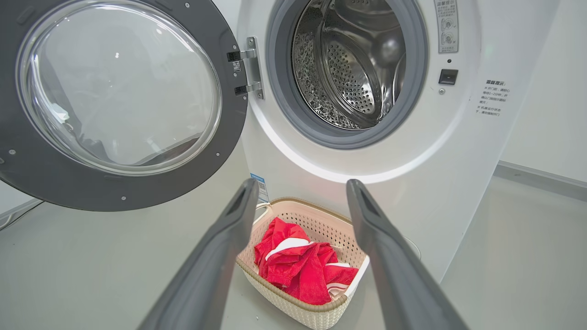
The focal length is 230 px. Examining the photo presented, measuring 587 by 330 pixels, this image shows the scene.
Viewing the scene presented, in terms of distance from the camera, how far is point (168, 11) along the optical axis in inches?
14.06

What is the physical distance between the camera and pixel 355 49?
702 mm

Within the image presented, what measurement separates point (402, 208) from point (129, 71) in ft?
1.684

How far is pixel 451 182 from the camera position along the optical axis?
14.23 inches

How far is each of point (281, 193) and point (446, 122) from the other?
0.430 meters

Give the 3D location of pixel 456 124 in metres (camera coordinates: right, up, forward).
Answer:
(0.236, 0.080, 0.319)

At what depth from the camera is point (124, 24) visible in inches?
11.86

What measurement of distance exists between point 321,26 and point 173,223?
80.7 centimetres

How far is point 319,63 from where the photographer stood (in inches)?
30.71

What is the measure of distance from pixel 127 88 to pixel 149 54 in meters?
0.059

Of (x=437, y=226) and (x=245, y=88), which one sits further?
(x=245, y=88)

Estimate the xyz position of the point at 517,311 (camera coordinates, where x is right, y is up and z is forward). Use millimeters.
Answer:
(480, -283, 448)

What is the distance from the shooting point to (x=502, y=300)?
0.471 m

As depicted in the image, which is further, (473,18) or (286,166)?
(286,166)

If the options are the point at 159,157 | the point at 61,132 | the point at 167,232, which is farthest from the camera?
the point at 167,232

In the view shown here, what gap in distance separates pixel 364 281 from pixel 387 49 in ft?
2.067

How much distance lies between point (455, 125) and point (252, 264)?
0.478m

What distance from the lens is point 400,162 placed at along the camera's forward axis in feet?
1.348

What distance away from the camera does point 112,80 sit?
12.45 inches

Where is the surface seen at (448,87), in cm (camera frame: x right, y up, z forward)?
(22.3, 13.1, 31.6)

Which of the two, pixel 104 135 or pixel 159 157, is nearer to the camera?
pixel 104 135

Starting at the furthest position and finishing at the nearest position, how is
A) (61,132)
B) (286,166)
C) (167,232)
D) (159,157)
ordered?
(167,232) → (286,166) → (159,157) → (61,132)

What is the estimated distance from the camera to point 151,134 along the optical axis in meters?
0.367
